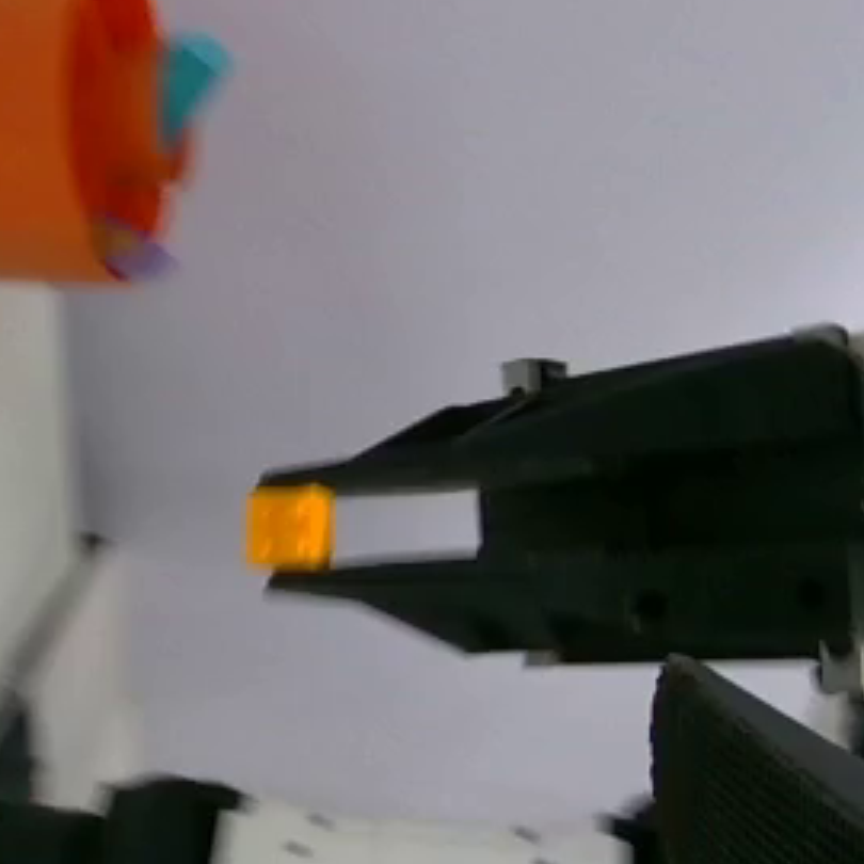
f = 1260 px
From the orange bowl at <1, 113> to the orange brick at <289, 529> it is 13 in.
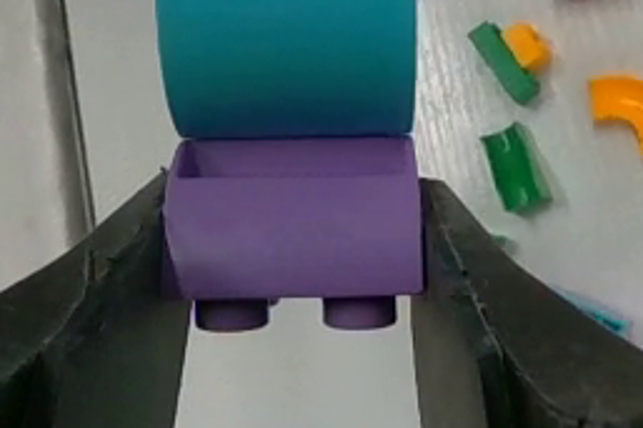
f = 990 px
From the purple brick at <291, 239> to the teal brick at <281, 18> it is 1 in.
